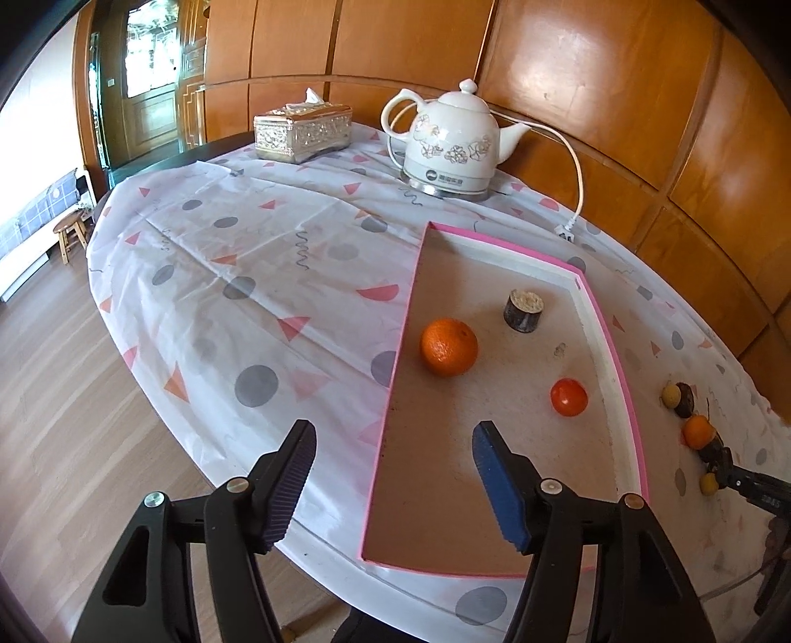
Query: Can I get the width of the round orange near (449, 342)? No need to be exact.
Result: Around 37 millimetres
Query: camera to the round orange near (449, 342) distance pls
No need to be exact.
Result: Around 188 millimetres
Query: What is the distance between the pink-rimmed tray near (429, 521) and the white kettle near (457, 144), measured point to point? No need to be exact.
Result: Around 440 millimetres
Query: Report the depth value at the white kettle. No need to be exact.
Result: Around 356 millimetres
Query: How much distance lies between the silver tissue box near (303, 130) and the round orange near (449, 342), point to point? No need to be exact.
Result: Around 479 millimetres
